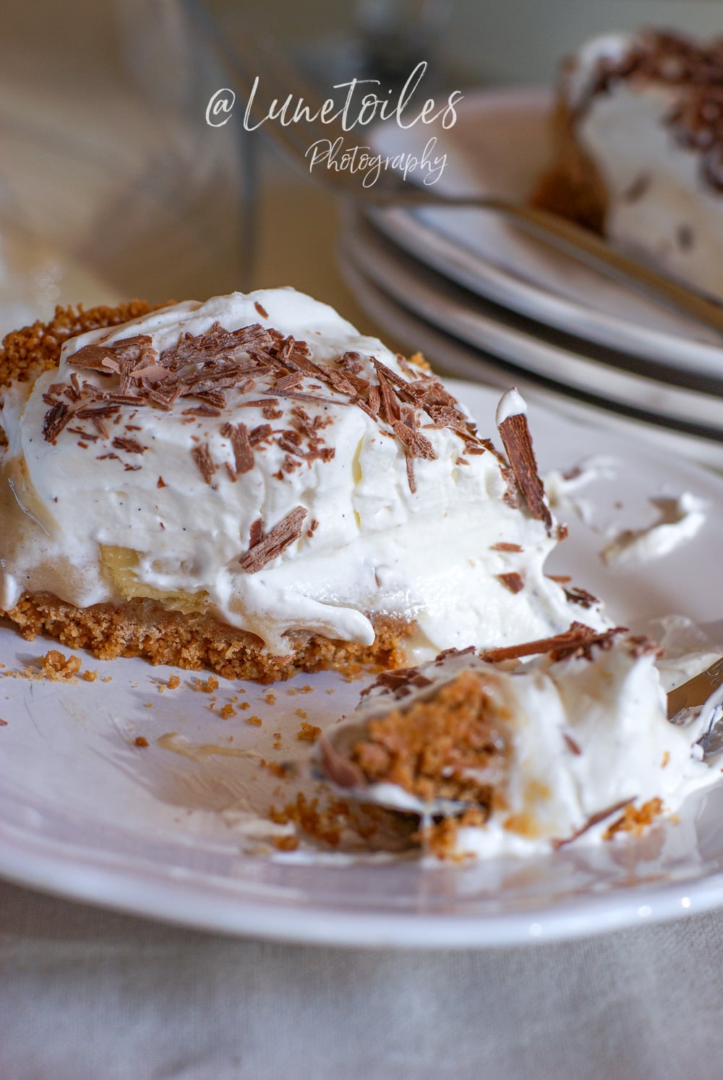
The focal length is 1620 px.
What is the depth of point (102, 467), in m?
0.276
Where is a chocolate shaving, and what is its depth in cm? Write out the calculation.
Location: (556, 644)
Opposite edges: (481, 658), (626, 630)
Apparent span = √((626 − 481)² + (658 − 630)²) = 148 px
True span ≈ 2.4 cm
Distance from the camera = focal length × true span ÷ apparent span = 1620 × 2.4 ÷ 148 = 26.3 cm
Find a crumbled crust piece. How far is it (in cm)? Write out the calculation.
Location: (439, 745)
Opposite edges: (351, 763), (504, 731)
Apparent span = √((504 − 351)² + (763 − 731)²) = 156 px
True span ≈ 2.3 cm
Distance from the camera = focal length × true span ÷ apparent span = 1620 × 2.3 ÷ 156 = 23.9 cm
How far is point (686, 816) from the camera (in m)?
0.248
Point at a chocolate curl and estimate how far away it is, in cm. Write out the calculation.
Location: (525, 465)
Opposite edges: (509, 416), (548, 533)
Apparent span = √((548 − 509)² + (533 − 416)²) = 123 px
True span ≈ 2.3 cm
Distance from the camera = focal length × true span ÷ apparent span = 1620 × 2.3 ÷ 123 = 30.3 cm
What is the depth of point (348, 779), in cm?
23.4
